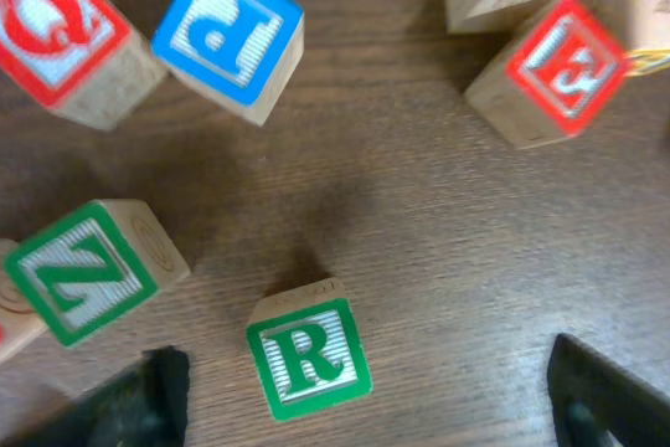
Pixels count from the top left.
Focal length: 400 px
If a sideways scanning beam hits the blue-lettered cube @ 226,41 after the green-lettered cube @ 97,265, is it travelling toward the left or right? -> right
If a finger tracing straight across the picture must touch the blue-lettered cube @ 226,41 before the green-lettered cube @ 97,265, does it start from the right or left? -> right
